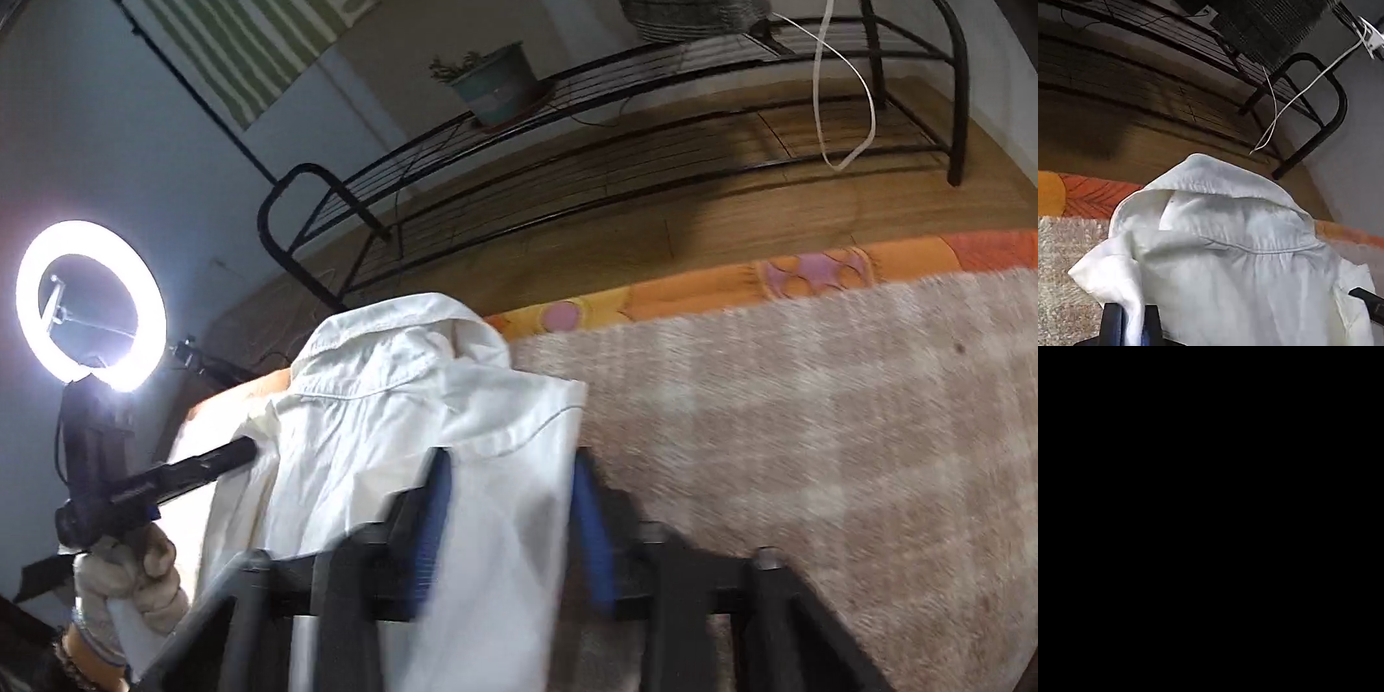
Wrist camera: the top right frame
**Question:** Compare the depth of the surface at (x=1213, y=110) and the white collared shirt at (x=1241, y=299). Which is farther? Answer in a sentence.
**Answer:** Between the surface at (x=1213, y=110) and the white collared shirt at (x=1241, y=299), the greater distance from the camera belongs to the surface at (x=1213, y=110).

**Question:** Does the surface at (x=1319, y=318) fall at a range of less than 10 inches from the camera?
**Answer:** Yes

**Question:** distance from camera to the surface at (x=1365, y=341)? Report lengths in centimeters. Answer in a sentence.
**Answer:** The estimated depth of the surface at (x=1365, y=341) from the camera is 19.1 centimeters.

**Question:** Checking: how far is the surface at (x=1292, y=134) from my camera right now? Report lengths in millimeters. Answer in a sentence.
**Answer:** Looking through the camera, the surface at (x=1292, y=134) is about 1498 millimeters away.

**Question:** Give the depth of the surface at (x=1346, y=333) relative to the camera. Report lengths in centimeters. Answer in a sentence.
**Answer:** The surface at (x=1346, y=333) has a depth from the camera of 19.5 centimeters.

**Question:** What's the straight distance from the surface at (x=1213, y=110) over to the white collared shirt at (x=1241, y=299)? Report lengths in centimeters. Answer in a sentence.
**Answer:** The surface at (x=1213, y=110) and the white collared shirt at (x=1241, y=299) sit about 94.1 centimeters from each other.

